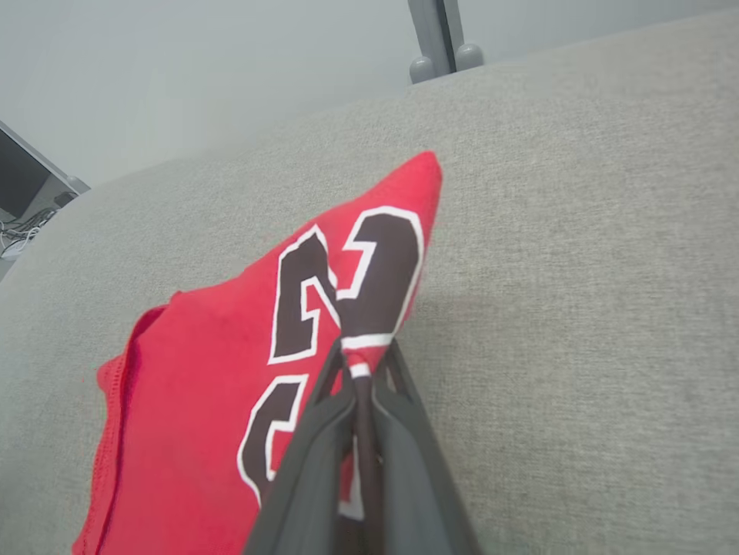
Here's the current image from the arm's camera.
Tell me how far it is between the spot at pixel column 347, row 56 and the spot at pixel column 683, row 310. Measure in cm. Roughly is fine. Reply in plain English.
Around 64 centimetres, point to point.
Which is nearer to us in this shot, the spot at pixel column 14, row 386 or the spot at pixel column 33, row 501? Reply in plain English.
The closer one is the spot at pixel column 33, row 501.
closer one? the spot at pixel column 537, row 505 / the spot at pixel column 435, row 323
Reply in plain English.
The spot at pixel column 537, row 505 is in front.
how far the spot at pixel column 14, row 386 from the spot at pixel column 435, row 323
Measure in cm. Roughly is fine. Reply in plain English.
Approximately 36 centimetres.
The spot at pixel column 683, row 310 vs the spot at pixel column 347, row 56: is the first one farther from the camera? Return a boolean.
False
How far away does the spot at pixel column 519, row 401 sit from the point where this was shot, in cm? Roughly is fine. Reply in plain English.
Estimated at 15 centimetres.
